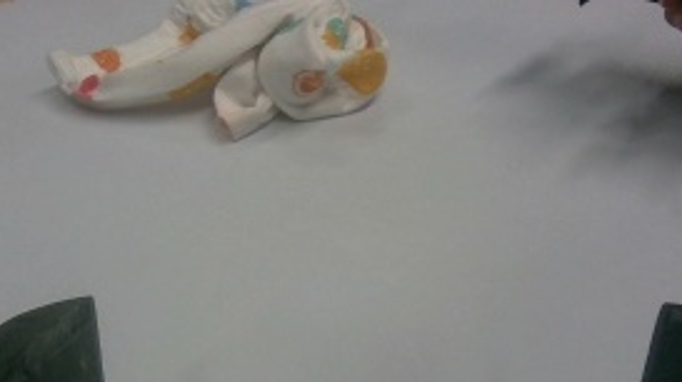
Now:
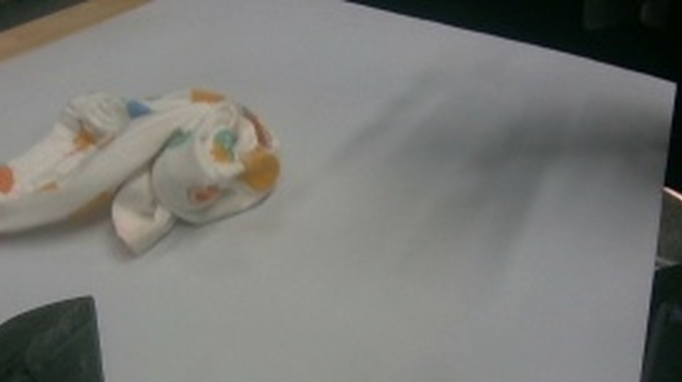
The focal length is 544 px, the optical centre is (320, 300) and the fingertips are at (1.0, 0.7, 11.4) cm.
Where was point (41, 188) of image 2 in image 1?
[147, 64]
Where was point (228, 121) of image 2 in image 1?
[341, 13]
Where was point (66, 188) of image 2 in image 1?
[171, 63]
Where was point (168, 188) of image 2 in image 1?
[274, 73]
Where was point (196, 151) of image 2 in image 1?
[307, 34]
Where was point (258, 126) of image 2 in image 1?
[367, 29]
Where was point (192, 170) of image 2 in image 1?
[302, 53]
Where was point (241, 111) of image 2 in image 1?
[351, 15]
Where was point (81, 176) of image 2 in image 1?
[186, 54]
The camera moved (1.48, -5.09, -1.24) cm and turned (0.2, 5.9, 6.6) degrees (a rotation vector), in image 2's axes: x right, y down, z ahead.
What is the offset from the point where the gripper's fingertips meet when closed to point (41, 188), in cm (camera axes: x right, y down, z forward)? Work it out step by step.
In image 1: (147, 64)
Lens distortion: small
Corrected for the turn = (147, 64) rotated by (-0.2, -5.9, -6.6) degrees = (56, 82)
Parallax in y = 82 - 188 = -106 px
Pixels from centre = 82 - 300 = -218 px
Depth = (focal length * move down - pixels from centre * move ahead) / parallax = (544 * (-5.09) - (-218) * (-1.24)) / (-106) = (-2768.96 - 270.32) / (-106) = -3039.28 / (-106) = 28.7 cm
Right of the camera = (x - centre x) * depth / focal length = (41 - 320) * 28.7 / 544 = -14.7 cm
Down from the camera = (y - centre y) * depth / focal length = (188 - 300) * 28.7 / 544 = -5.9 cm
Offset = (right, down, depth) - fingertips = (-14.7, -5.9, 28.7) - (1.0, 0.7, 11.4) = (-15.7, -6.6, 17.3) cm
Between the fingers? no
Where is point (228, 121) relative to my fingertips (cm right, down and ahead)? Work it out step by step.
In image 1: (341, 13)
Lens distortion: small
Corrected for the turn = (341, 13) rotated by (-0.2, -5.9, -6.6) degrees = (252, 17)
Parallax in y = 17 - 121 = -104 px
Pixels from centre = 17 - 300 = -283 px
Depth = (focal length * move down - pixels from centre * move ahead) / parallax = (544 * (-5.09) - (-283) * (-1.24)) / (-104) = (-2768.96 - 350.92) / (-104) = -3119.88 / (-104) = 30.0 cm
Right of the camera = (x - centre x) * depth / focal length = (228 - 320) * 30.0 / 544 = -5.1 cm
Down from the camera = (y - centre y) * depth / focal length = (121 - 300) * 30.0 / 544 = -9.9 cm
Offset = (right, down, depth) - fingertips = (-5.1, -9.9, 30.0) - (1.0, 0.7, 11.4) = (-6.1, -10.6, 18.6) cm
Between the fingers? no
